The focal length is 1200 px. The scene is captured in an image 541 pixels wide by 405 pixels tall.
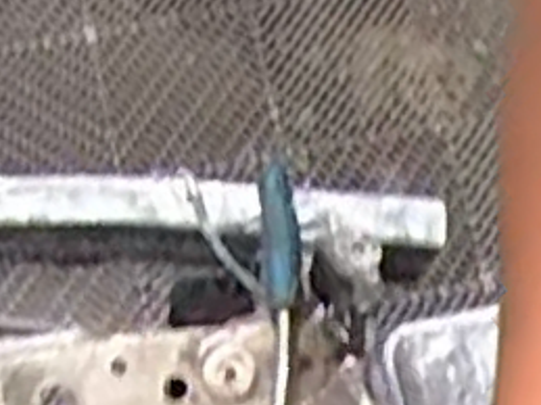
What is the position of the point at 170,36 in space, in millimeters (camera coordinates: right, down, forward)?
(-124, -203, 1467)

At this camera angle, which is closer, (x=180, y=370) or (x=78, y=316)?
(x=180, y=370)

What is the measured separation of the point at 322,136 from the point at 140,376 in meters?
0.80

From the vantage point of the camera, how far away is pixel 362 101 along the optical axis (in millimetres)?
1469

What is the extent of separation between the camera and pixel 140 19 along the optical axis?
147.1cm

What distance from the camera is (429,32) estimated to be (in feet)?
4.93

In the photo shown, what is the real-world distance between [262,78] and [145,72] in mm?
142

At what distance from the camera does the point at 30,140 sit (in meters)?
1.41

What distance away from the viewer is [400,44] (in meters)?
1.49

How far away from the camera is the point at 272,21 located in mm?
1476

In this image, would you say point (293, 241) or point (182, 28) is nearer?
point (293, 241)

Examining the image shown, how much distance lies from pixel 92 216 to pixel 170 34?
1.985ft

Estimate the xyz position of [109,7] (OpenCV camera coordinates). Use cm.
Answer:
(-19.8, -24.0, 146.9)

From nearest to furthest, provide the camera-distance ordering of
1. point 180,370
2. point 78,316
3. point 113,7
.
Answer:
point 180,370 → point 78,316 → point 113,7

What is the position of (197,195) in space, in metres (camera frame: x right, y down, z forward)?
(-0.055, -0.005, 0.900)

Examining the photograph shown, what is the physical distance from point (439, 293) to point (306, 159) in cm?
22.4

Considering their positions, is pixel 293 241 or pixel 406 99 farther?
pixel 406 99

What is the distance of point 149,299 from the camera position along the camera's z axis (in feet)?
4.44

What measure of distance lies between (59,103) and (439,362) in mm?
741

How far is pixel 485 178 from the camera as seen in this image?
1.47 metres

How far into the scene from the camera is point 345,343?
2.277 feet

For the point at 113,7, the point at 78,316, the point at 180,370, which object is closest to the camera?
the point at 180,370
